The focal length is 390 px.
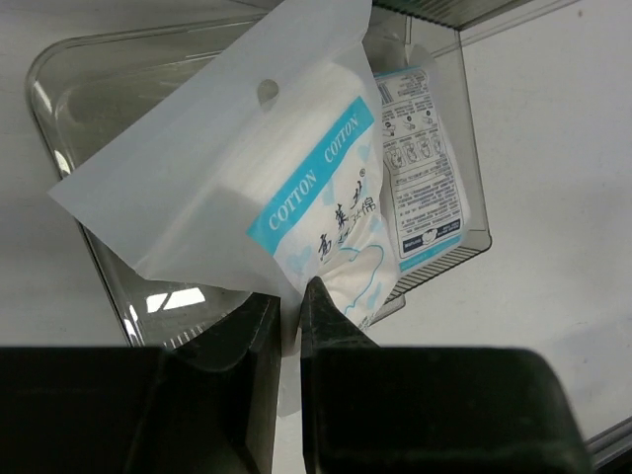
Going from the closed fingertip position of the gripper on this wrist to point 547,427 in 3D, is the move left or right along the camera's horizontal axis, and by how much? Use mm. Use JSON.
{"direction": "right", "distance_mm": 24}

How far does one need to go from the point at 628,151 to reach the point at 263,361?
1.826 ft

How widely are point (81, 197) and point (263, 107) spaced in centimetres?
5.8

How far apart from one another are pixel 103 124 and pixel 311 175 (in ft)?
0.44

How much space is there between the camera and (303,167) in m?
0.13

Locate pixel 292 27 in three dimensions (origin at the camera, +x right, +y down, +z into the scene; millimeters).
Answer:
(-5, -69, 124)

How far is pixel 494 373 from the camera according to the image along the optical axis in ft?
0.11

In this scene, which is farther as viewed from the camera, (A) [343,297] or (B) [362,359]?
(A) [343,297]

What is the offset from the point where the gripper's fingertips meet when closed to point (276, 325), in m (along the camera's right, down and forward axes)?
(-0.003, 0.006, -0.047)

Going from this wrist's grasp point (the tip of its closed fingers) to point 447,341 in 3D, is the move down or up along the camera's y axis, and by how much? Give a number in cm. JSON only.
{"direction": "down", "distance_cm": 7.3}

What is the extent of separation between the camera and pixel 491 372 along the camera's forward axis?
3.2cm

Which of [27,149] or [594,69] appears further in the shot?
[594,69]

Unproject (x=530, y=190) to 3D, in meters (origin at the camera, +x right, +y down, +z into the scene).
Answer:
(0.217, -0.049, 0.376)

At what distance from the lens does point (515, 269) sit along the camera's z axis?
379 millimetres

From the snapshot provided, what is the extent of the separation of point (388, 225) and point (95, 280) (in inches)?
6.58

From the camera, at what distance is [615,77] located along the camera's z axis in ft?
1.40

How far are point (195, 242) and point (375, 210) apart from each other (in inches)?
3.45

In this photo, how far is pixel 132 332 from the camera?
0.722 ft

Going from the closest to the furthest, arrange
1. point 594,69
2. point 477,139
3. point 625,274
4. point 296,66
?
point 296,66 < point 477,139 < point 594,69 < point 625,274

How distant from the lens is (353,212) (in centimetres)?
15.9

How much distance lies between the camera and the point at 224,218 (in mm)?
118

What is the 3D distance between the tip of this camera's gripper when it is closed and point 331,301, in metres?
0.04

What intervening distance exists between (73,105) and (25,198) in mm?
53

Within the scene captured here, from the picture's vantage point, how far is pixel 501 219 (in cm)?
36.0

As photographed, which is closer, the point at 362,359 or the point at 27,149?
the point at 362,359

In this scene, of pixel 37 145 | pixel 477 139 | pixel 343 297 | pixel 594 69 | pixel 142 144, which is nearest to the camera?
pixel 142 144

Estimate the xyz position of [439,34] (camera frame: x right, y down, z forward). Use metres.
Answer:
(0.103, -0.162, 0.302)
